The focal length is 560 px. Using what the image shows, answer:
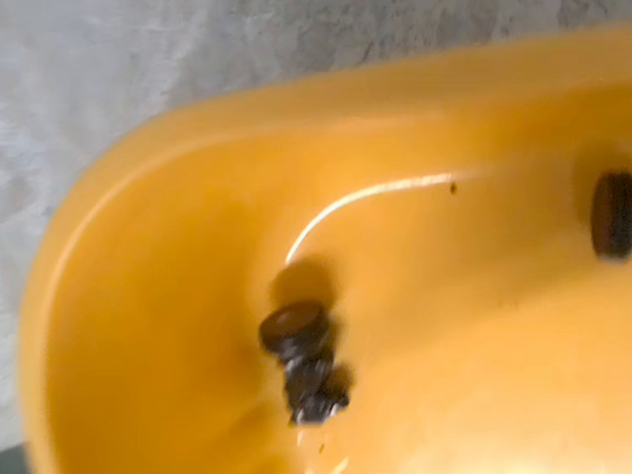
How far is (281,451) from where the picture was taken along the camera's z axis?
0.158 m

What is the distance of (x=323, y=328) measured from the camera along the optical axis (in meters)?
0.143

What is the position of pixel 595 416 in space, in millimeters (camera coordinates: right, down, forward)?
(68, 41, 124)

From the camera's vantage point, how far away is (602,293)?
119mm

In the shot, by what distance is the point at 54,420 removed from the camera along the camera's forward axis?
0.347ft

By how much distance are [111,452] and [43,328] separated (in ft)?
0.095

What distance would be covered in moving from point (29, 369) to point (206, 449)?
0.047m

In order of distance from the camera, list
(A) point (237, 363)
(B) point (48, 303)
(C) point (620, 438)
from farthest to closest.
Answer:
1. (A) point (237, 363)
2. (C) point (620, 438)
3. (B) point (48, 303)

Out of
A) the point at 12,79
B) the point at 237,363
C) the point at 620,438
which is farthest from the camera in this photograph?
the point at 12,79

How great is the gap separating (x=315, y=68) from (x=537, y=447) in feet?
0.342

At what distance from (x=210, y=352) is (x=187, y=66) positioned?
70mm

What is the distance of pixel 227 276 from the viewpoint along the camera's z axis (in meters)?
0.139

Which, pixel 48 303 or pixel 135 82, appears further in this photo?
pixel 135 82

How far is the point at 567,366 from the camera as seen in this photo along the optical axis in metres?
0.125

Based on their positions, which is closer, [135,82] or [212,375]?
[212,375]

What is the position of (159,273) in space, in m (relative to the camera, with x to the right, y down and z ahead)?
(-0.029, 0.007, 0.117)

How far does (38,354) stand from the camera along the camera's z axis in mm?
103

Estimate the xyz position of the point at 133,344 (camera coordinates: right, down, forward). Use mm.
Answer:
(-34, 20, 118)

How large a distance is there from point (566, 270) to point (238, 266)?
78 millimetres

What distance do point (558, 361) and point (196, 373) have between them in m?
0.085

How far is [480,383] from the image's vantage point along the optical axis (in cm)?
13.5

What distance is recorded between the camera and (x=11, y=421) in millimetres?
209

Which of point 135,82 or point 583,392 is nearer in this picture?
point 583,392
